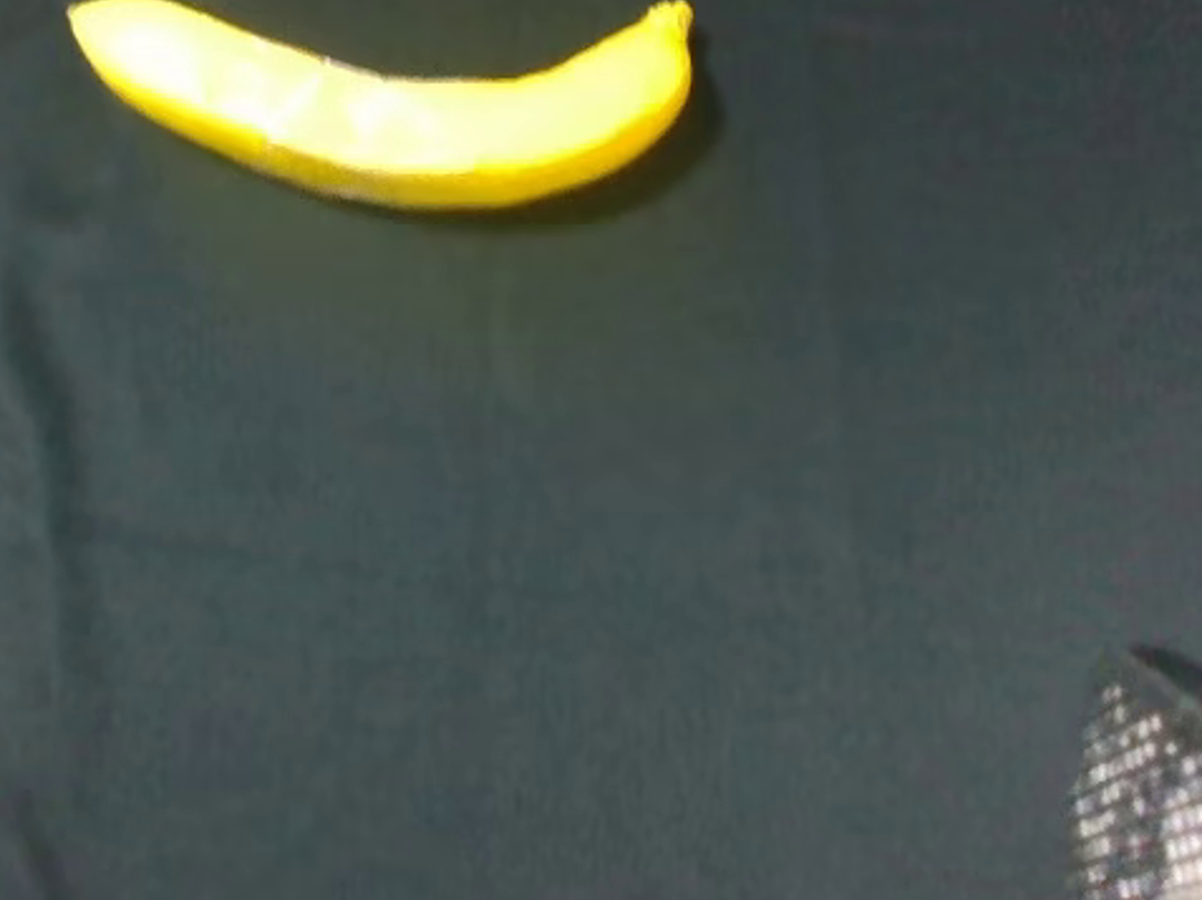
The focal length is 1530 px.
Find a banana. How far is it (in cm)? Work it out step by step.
Location: (338, 129)
Opposite edges: (121, 100), (680, 105)
Apparent span = sqrt((680 - 121)^2 + (105 - 100)^2) = 559 px
Actual span: about 16.8 cm
Depth = focal length * actual span / apparent span = 1530 * 16.8 / 559 = 46.0 cm
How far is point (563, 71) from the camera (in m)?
0.445
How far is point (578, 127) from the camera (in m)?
0.436
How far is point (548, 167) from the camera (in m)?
0.436
